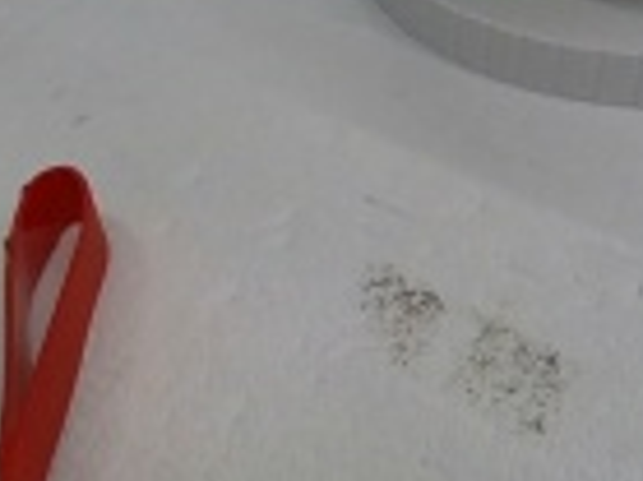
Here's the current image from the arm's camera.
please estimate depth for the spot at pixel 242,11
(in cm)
30.6 centimetres.
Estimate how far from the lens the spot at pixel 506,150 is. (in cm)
25.3 centimetres.
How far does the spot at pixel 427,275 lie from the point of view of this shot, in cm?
22.3 centimetres.
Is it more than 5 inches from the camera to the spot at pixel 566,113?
Yes.
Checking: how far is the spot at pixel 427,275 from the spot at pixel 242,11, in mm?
122 millimetres.
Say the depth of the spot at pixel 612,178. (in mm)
244 millimetres.
